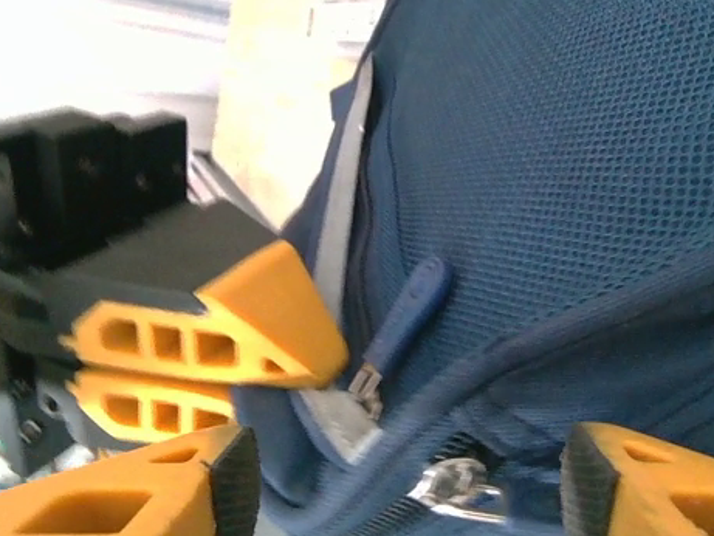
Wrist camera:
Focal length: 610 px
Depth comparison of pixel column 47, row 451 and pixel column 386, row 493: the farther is pixel column 47, row 451.
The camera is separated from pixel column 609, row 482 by 0.07 metres.
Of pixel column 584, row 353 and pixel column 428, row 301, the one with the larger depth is pixel column 428, row 301.
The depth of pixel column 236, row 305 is 0.14 metres.
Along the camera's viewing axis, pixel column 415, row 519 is 0.13 metres out.
